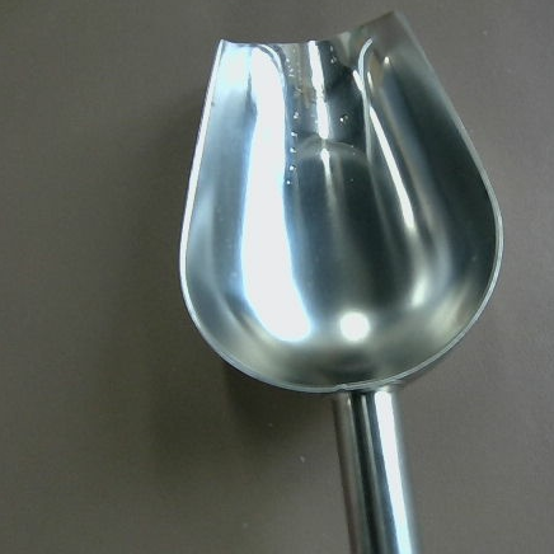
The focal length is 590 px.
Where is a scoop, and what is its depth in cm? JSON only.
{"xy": [365, 141], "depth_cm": 20.2}
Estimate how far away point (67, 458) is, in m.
0.202
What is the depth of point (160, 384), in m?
0.207
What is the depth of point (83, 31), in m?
0.246
